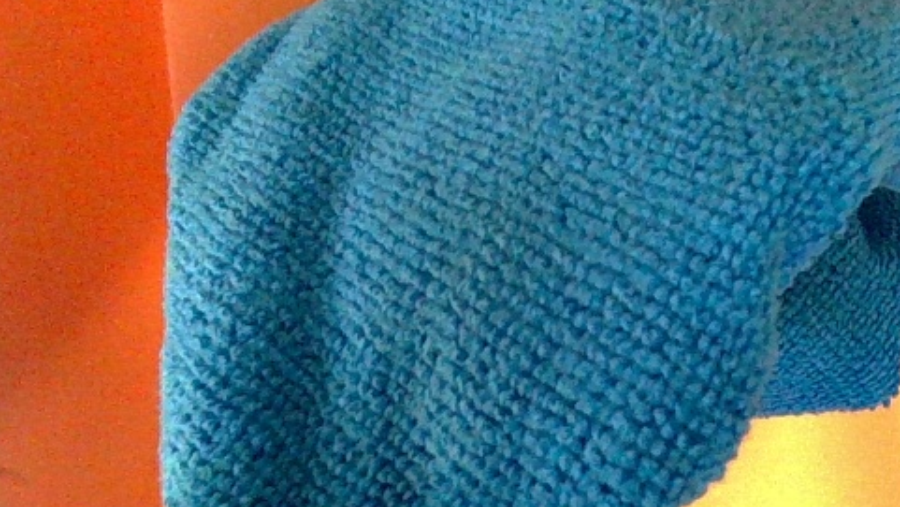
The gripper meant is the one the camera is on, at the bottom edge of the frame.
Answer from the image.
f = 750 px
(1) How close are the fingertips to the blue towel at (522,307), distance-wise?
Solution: 4.0 cm
